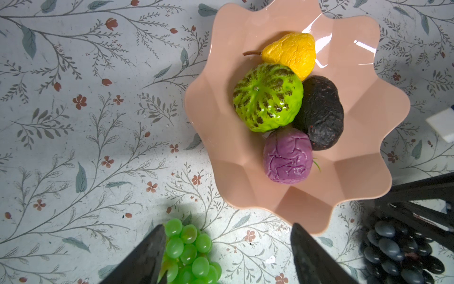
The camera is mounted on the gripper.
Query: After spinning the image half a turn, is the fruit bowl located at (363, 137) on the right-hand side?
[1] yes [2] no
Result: 2
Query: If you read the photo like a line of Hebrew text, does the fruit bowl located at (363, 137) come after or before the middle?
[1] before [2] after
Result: 1
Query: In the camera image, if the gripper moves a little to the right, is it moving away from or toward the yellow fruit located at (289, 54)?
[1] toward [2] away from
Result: 1
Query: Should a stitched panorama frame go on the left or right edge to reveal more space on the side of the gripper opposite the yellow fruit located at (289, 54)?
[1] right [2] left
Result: 2
